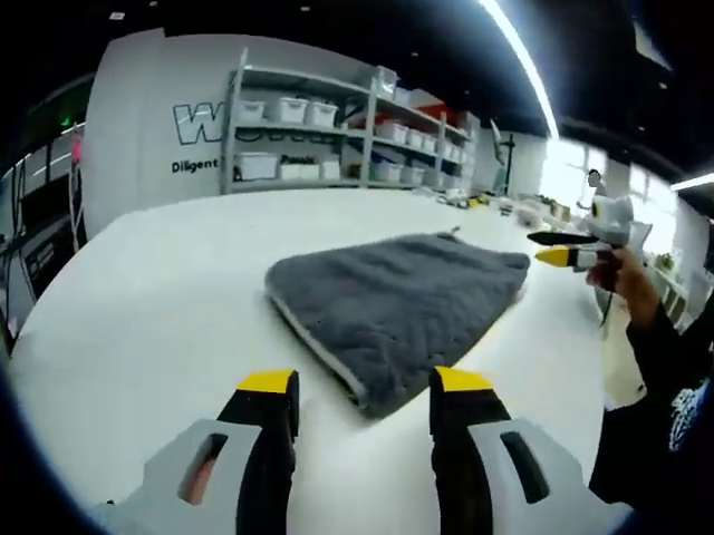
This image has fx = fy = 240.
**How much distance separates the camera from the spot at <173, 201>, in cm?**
Around 180.7 cm.

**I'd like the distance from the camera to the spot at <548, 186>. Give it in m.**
Roughly 4.058 m.

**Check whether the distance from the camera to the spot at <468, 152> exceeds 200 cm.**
Yes

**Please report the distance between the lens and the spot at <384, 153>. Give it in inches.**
Roughly 136.8 in.

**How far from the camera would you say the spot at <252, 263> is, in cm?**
29.6 cm, roughly.

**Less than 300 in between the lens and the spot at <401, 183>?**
Yes

